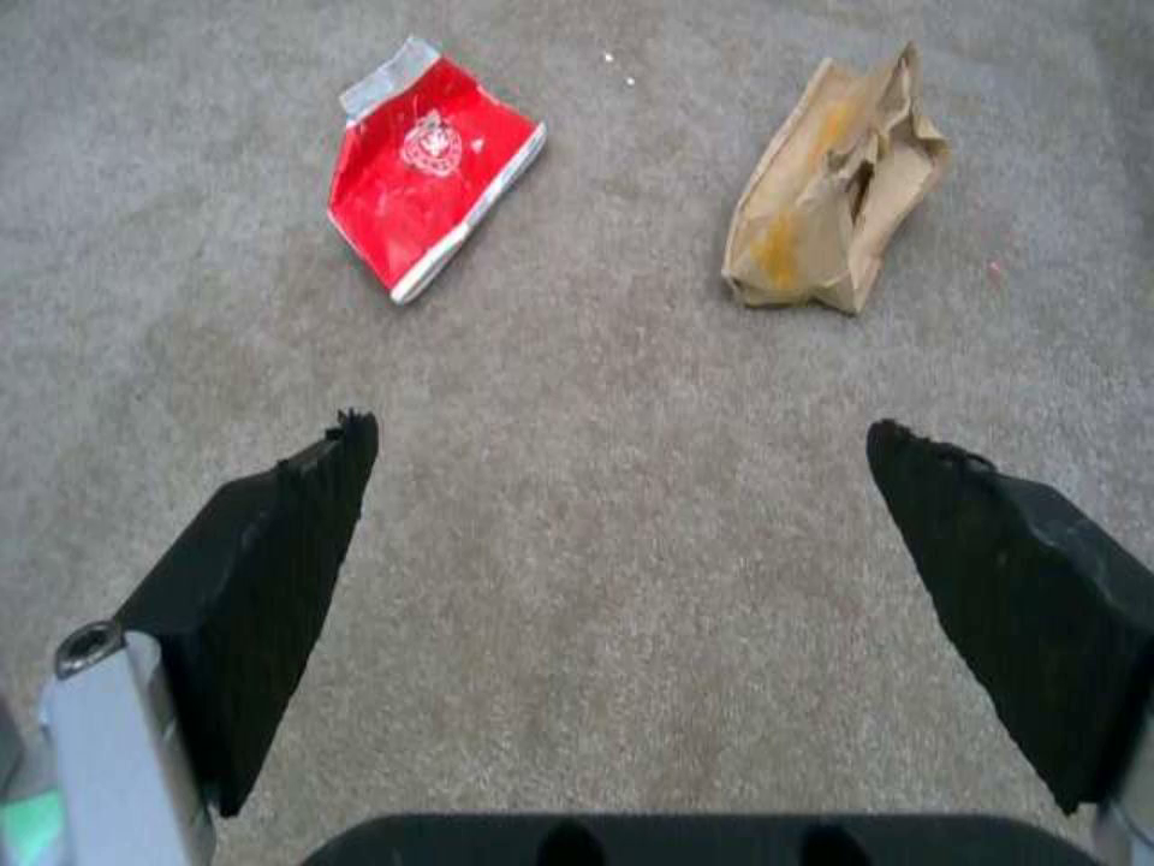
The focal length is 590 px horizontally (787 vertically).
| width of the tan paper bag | 0.098 m |
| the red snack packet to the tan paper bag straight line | 0.252 m |
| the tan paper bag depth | 0.339 m |
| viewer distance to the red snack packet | 0.390 m |
